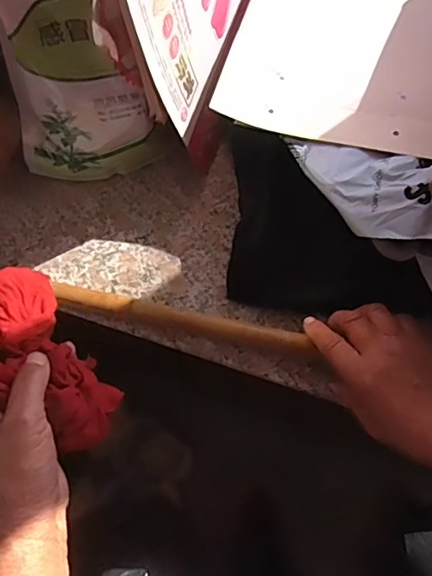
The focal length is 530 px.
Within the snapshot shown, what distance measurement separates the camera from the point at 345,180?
0.419m

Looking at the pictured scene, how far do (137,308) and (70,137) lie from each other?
16.2 cm

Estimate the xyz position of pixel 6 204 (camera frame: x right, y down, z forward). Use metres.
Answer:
(-0.206, -0.083, 0.518)

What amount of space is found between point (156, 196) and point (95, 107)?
0.394ft

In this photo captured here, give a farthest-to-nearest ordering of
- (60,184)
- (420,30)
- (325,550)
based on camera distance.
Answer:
(325,550) → (60,184) → (420,30)

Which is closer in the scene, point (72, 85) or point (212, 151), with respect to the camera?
point (72, 85)

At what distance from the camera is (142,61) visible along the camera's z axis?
37.6 cm

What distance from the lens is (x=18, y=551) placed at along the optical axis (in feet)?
1.014

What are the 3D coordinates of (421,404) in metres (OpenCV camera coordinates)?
(0.146, 0.082, 0.380)

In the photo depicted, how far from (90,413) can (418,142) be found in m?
0.328

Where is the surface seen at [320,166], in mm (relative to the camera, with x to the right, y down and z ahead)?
(87, -101, 430)

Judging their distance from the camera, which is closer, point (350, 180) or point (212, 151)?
point (350, 180)

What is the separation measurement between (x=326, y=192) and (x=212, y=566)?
0.973 meters

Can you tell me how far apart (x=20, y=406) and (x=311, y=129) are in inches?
12.21

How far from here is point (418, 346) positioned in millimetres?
410

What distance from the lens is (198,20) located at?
432mm

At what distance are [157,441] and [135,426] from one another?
0.064 m

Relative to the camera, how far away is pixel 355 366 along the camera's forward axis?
40.0cm

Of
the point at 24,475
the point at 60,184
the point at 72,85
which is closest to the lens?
the point at 24,475

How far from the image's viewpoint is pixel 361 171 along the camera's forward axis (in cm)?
41.9

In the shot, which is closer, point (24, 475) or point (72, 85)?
point (24, 475)

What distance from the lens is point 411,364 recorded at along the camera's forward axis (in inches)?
15.55

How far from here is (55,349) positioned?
37.2cm
